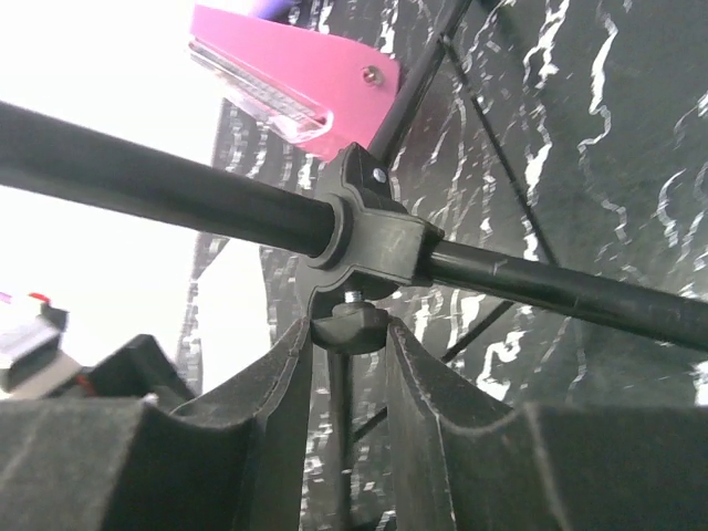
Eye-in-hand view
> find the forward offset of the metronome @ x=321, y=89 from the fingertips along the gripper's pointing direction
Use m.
About 0.295 m.
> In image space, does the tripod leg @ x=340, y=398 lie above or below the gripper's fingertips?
Below.
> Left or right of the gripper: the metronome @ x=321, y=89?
Left.
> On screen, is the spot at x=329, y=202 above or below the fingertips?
Above.
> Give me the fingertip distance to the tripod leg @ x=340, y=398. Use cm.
About 7.9 cm.
